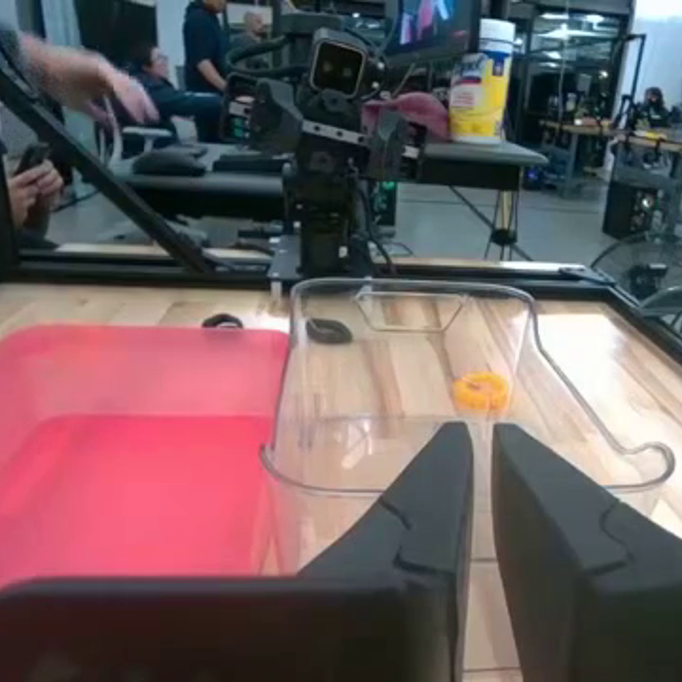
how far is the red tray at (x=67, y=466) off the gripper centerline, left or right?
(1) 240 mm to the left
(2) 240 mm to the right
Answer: (1)
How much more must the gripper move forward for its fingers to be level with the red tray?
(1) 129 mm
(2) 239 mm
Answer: (2)
